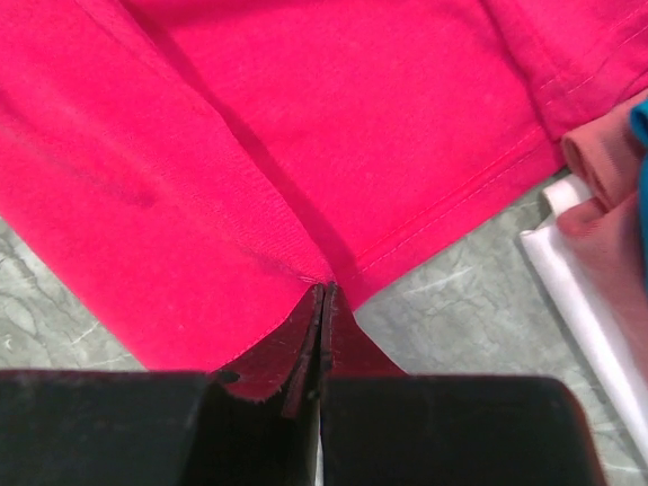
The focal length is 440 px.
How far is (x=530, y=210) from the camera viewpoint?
17.1 cm

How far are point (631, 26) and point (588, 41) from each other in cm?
1.6

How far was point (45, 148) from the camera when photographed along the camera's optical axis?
153 millimetres

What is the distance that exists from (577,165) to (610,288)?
4.5 centimetres

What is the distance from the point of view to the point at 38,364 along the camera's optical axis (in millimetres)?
181

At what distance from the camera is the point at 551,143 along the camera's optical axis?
16.0 centimetres

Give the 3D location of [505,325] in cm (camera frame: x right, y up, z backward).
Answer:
(7.7, -3.5, -18.4)

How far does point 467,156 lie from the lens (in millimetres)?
161

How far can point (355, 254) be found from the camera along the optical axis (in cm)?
17.0

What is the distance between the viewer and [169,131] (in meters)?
0.153

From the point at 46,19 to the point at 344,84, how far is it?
0.321 ft

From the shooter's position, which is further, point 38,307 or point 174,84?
point 38,307

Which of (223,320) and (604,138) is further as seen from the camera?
(223,320)

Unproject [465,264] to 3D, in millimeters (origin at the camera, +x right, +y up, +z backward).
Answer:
(57, -9, -177)

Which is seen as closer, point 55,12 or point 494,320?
point 55,12

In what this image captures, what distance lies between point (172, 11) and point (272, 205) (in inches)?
2.77

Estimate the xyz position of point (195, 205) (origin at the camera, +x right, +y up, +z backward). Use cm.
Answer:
(-4.5, 1.3, -15.8)

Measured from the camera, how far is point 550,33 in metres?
0.142

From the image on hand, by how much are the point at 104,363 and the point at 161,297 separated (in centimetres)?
4.2

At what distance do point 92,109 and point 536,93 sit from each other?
15.2cm

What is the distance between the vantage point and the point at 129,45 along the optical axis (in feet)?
0.481
